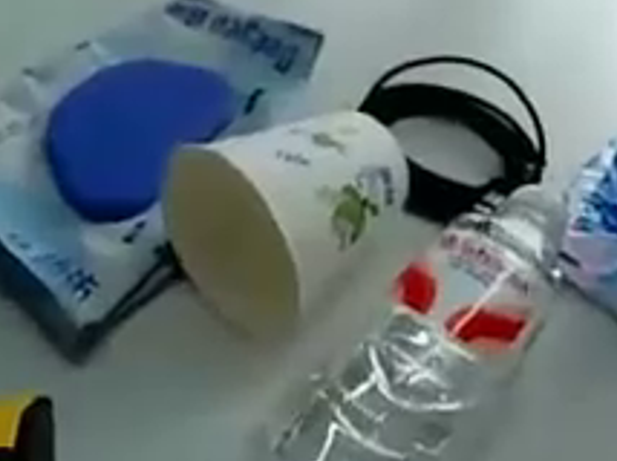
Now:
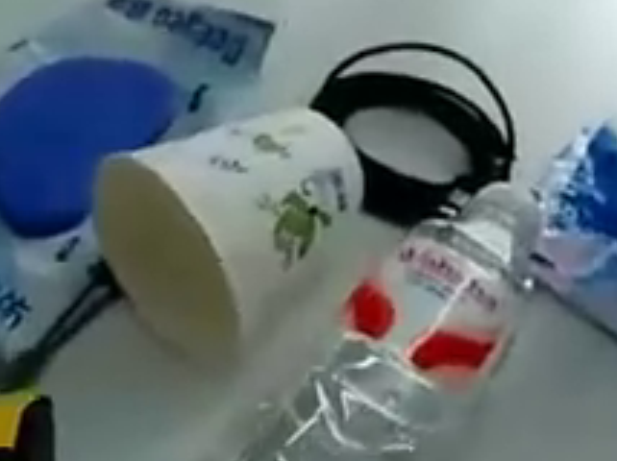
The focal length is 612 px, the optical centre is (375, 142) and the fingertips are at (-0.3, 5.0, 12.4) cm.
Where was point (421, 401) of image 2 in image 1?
[462, 371]
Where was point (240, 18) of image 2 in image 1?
[292, 28]
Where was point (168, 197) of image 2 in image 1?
[241, 182]
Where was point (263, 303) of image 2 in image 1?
[321, 281]
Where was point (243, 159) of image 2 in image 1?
[305, 153]
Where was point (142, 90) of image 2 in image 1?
[202, 92]
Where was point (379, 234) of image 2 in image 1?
[418, 229]
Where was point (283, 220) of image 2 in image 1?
[340, 209]
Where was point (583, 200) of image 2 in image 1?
[608, 208]
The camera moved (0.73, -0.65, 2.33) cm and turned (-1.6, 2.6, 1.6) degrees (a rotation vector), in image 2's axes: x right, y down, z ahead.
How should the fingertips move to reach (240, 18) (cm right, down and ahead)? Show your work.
In image 1: (292, 28)
Lens distortion: too large to triangulate
Depth by eye ≈ 31.2 cm
Right of the camera ≈ -7.1 cm
Down from the camera ≈ -6.5 cm
From the fingertips = (right, down, depth) − fingertips = (-7.1, -6.5, 31.2) − (-0.3, 5.0, 12.4) = (-6.8, -11.5, 18.8) cm
Would closing now pinch that exact spot? no
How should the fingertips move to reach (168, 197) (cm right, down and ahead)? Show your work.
In image 1: (241, 182)
Lens distortion: too large to triangulate
Depth by eye ≈ 16.7 cm
Right of the camera ≈ -5.9 cm
Down from the camera ≈ 1.6 cm
From the fingertips = (right, down, depth) − fingertips = (-5.9, 1.6, 16.7) − (-0.3, 5.0, 12.4) = (-5.6, -3.4, 4.3) cm
Would closing now pinch that exact spot? no
